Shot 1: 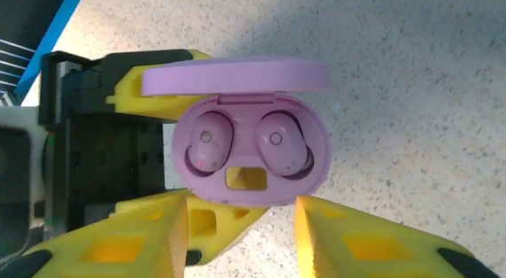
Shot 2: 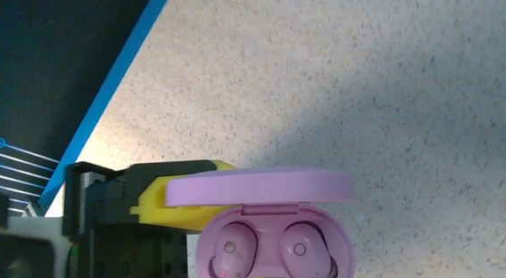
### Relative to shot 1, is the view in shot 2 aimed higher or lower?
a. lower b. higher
b. higher

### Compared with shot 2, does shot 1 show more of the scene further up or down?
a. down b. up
a. down

